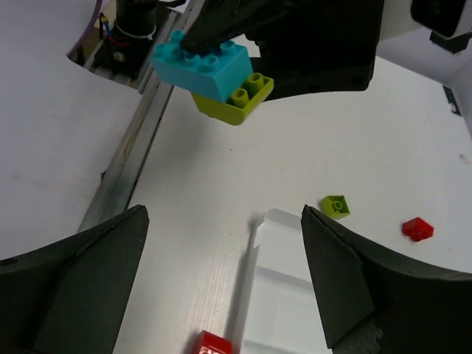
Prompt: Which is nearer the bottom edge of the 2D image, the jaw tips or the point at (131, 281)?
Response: the point at (131, 281)

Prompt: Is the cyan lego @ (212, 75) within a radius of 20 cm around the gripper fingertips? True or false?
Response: true

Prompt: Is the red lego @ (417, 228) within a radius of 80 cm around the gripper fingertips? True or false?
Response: true

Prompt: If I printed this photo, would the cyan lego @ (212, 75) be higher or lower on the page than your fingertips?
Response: higher

